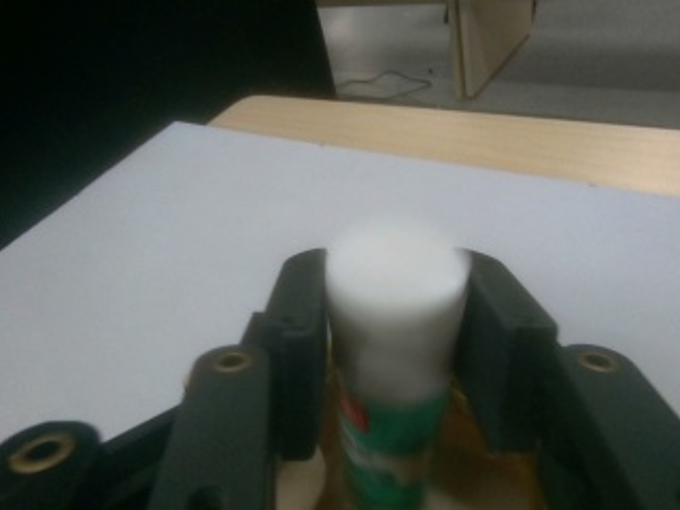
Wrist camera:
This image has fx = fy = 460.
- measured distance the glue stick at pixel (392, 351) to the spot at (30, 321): 30.3 cm
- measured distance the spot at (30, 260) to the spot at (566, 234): 37.2 cm
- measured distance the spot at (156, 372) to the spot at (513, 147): 28.1 cm
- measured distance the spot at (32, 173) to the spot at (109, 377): 69.6 cm
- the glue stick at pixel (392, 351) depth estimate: 8.3 cm
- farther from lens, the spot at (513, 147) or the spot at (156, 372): the spot at (513, 147)
